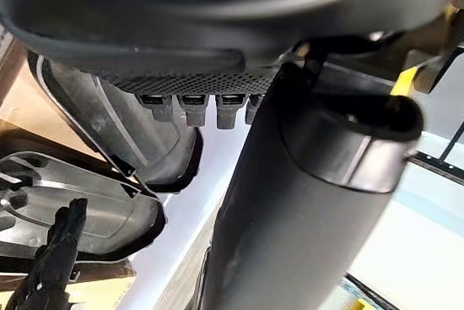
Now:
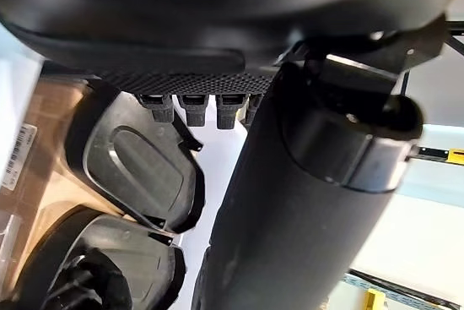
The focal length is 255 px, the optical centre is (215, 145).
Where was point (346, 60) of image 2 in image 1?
moved
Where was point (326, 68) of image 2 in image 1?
on the gripper
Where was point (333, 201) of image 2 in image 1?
on the gripper
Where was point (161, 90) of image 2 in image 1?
on the gripper
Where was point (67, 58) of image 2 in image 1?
on the gripper
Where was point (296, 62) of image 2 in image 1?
on the gripper
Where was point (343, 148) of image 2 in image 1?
on the gripper
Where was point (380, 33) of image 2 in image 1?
on the gripper
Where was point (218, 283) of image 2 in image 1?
on the gripper
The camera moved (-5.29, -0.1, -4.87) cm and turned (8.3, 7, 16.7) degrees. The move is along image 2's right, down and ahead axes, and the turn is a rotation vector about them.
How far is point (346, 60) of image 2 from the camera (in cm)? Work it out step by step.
Same point in image 1: it moved, so can't triangulate
Estimated depth ≈ 5.2 cm
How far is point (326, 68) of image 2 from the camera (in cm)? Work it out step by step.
Same point in image 1: it moves with the camera, so can't triangulate
Estimated depth ≈ 5.3 cm
